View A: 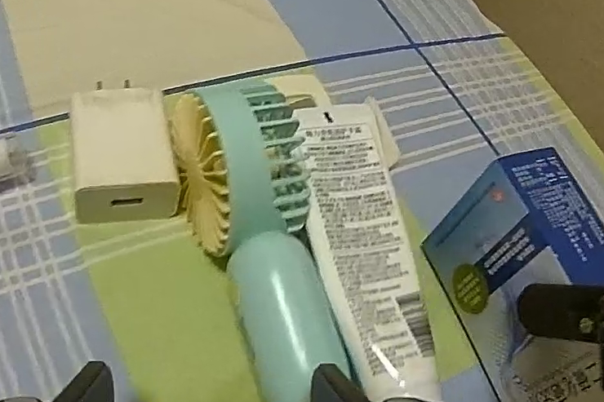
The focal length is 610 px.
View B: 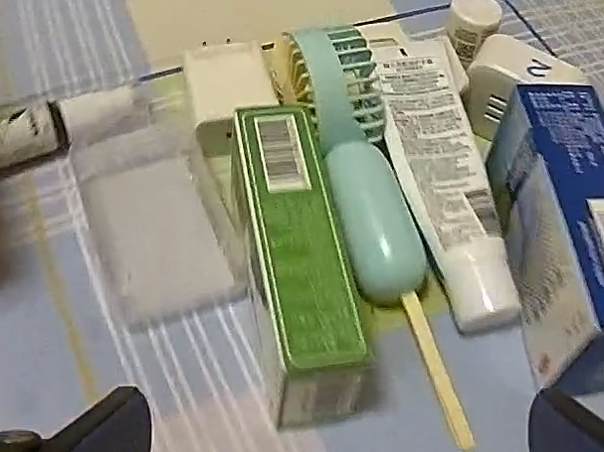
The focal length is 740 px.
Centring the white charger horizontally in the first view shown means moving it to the right.
